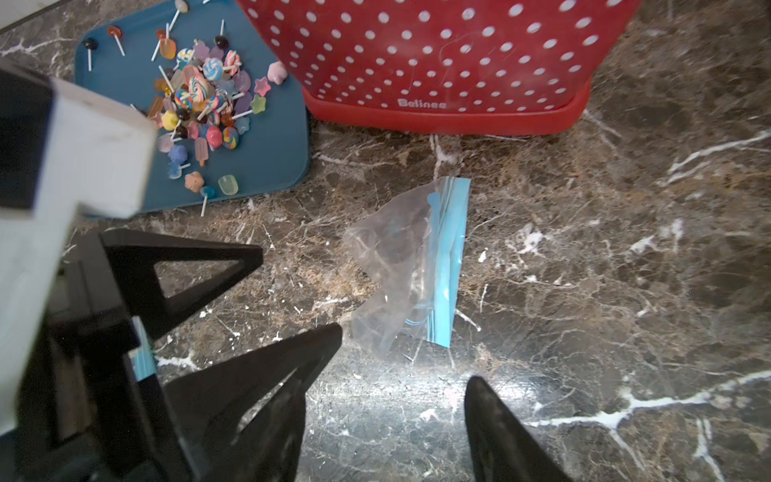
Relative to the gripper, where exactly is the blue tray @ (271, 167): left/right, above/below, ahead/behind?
Approximately 14.0 cm to the left, 1.4 cm up and 26.9 cm forward.
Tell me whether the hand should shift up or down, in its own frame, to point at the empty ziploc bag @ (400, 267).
For pointing at the empty ziploc bag @ (400, 267), the required vertical shift in the gripper frame is down.
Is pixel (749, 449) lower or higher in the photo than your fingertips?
In the photo, pixel (749, 449) appears lower than the fingertips.
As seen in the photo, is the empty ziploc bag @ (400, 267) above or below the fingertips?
In the photo, the empty ziploc bag @ (400, 267) is above the fingertips.
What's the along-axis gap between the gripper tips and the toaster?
I'd say 15.5 cm.
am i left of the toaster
yes
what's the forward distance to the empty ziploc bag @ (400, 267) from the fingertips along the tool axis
Looks like 18.7 cm.
